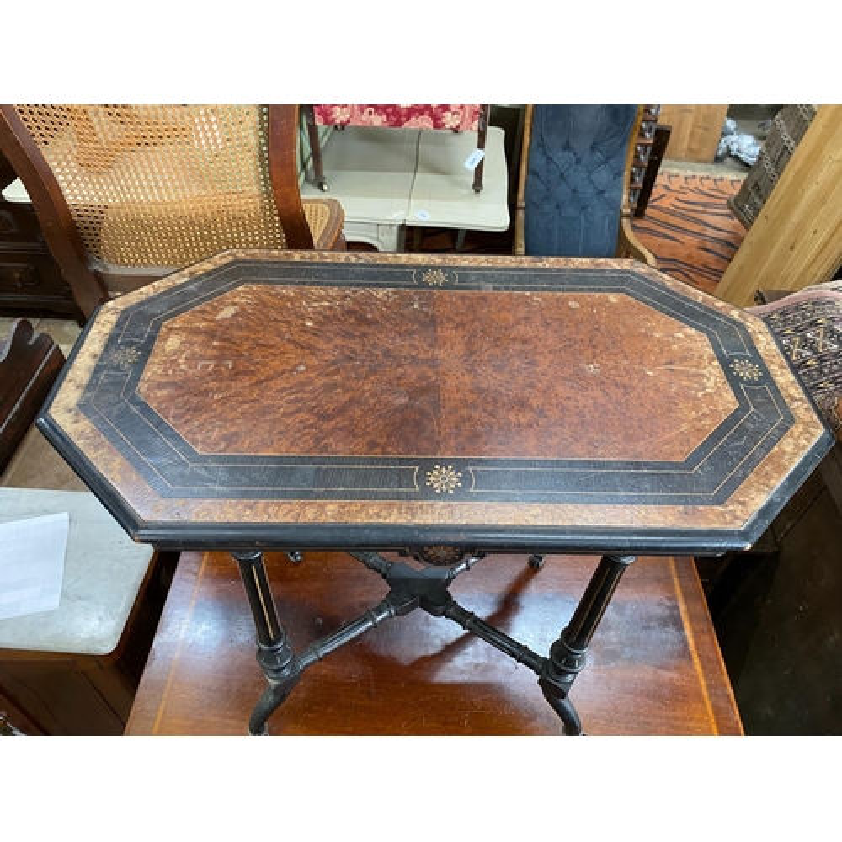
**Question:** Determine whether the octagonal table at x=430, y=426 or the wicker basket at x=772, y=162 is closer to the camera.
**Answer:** The octagonal table.

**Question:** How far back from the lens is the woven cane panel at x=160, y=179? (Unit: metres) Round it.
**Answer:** 1.39 m.

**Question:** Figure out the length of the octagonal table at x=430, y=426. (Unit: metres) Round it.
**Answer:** 0.97 m.

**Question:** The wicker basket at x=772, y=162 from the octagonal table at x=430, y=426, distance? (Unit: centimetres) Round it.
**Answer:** 149 cm.

